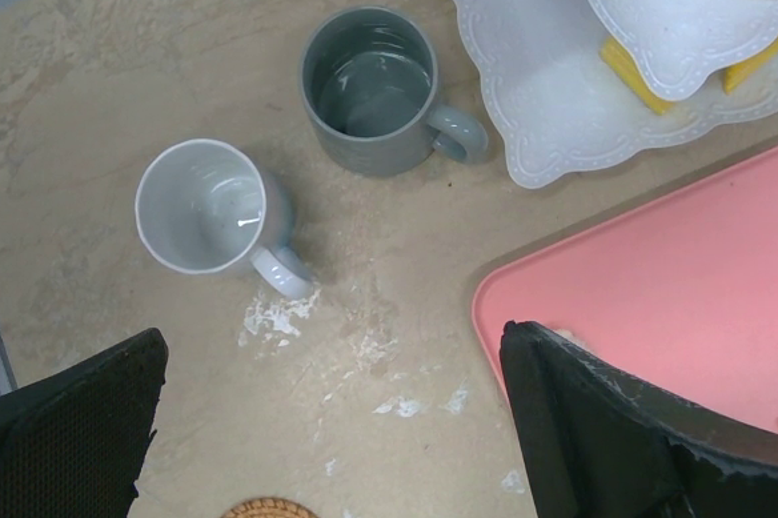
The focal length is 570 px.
**If someone pokes the right side of the grey mug @ [385, 107] from the camera's perspective, does it slide closer or farther with respect to the white mug @ [212, 203]?
Options: farther | closer**
closer

**Trimming the picture from its left side, which would disappear sooner: the grey mug @ [385, 107] or the white mug @ [212, 203]?
Options: the white mug | the grey mug**
the white mug

